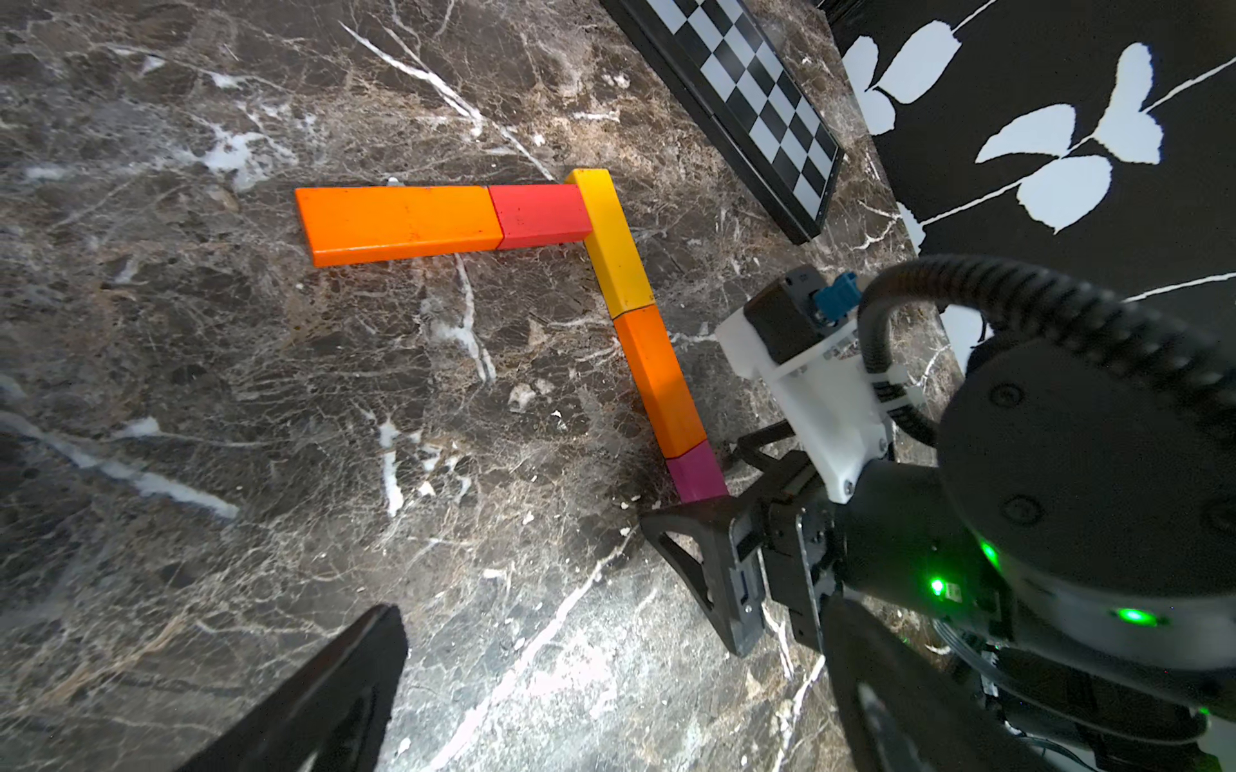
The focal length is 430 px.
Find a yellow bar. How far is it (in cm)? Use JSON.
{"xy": [613, 244], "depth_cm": 27.7}
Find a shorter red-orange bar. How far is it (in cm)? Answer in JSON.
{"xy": [539, 214], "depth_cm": 25.1}
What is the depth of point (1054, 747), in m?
0.305
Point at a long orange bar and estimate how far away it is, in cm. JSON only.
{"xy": [400, 223], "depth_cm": 20.7}
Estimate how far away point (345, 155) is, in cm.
21.4
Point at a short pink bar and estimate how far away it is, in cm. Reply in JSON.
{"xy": [696, 474], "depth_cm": 27.1}
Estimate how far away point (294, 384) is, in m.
0.181
